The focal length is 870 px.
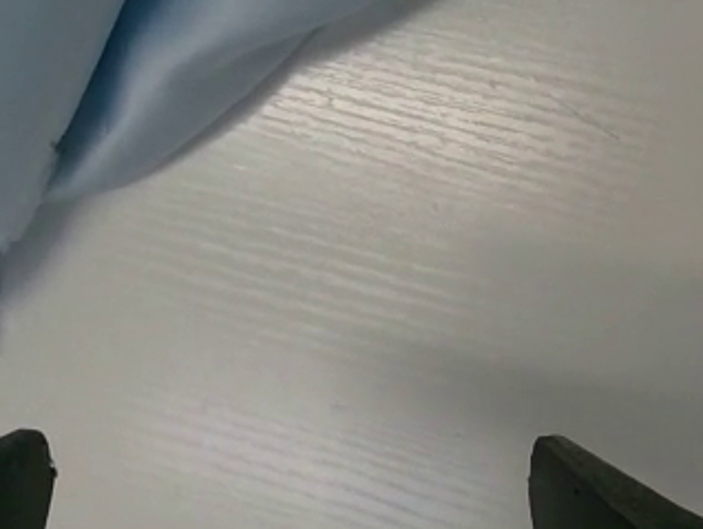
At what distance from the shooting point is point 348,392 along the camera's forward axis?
23.8 cm

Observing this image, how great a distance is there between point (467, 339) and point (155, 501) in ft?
0.372

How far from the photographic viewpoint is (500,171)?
217 mm

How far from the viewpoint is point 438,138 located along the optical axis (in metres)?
0.221

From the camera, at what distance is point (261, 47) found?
0.220 meters

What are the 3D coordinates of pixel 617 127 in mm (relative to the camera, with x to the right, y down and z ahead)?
(62, -32, 207)

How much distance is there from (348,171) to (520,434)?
0.082m

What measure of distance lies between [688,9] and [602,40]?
1.9 cm

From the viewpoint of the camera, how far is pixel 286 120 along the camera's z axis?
0.234 m

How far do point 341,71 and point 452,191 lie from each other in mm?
42

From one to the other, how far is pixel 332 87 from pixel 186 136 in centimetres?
4.2

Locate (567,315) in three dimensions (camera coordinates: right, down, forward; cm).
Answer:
(5.3, 1.3, 21.7)

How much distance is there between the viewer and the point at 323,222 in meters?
0.234

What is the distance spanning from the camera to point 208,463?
0.257 metres

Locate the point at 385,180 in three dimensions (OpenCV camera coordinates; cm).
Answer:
(0.9, -2.1, 22.7)

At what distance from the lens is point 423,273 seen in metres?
0.227

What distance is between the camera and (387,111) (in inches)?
8.84

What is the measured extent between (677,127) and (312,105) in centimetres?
8.9
